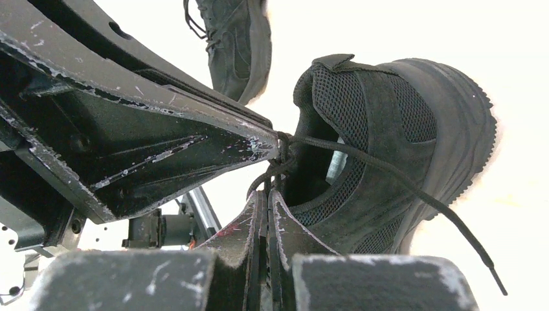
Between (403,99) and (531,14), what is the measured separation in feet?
0.332

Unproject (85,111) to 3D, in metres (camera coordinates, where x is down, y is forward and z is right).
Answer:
(-0.016, 0.098, -0.067)

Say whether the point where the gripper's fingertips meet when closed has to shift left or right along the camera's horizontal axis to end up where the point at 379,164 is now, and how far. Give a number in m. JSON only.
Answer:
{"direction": "right", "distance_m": 0.057}

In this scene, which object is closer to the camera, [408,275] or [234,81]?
[408,275]

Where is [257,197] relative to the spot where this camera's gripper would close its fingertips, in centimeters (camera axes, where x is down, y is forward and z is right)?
(-0.2, -2.1, -0.4)

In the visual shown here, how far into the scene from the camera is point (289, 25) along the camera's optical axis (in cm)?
37.4

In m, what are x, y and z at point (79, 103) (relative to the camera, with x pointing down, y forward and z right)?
(-0.019, 0.095, -0.067)

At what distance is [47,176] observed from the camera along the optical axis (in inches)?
3.80

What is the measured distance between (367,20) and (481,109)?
0.150 meters

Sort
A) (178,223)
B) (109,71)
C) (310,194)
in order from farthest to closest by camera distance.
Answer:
1. (178,223)
2. (310,194)
3. (109,71)

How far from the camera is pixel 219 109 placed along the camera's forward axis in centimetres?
11.8

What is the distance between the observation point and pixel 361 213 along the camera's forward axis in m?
0.154

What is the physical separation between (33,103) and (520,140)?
23.1 cm

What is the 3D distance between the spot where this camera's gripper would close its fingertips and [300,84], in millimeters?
64

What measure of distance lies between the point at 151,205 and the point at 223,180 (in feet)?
1.237

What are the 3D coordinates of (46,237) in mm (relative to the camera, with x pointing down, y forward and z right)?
(29, 102, -84)

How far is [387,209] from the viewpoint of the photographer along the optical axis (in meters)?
0.156

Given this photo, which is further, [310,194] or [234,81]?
[234,81]

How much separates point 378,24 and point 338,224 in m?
0.194

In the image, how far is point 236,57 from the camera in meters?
0.383

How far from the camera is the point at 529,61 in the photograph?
0.162 m

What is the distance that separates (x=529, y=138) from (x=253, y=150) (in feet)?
0.519

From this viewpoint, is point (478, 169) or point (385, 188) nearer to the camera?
point (385, 188)

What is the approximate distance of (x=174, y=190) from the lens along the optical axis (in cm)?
12.8

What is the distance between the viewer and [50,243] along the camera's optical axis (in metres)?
0.102

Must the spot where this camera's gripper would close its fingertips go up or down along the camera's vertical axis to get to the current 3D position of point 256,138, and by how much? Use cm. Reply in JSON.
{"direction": "up", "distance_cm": 2.9}

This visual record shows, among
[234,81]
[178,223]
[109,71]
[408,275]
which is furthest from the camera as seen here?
[178,223]
